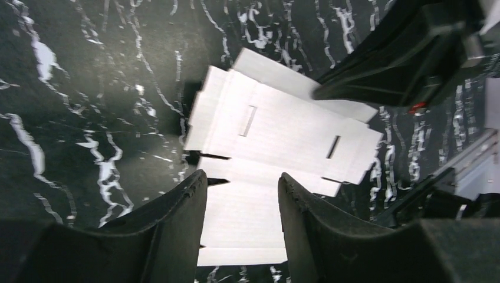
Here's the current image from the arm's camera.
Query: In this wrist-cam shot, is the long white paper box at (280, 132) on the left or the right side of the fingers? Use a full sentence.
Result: With respect to the fingers, the long white paper box is located on the right.
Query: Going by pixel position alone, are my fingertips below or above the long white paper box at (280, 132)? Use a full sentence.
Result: The fingertips appear below the long white paper box at (280, 132) in the camera image.
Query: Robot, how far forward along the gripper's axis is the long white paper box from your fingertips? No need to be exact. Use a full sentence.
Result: Only counting the approach direction, the long white paper box is forward of the fingertip plane by 10cm.
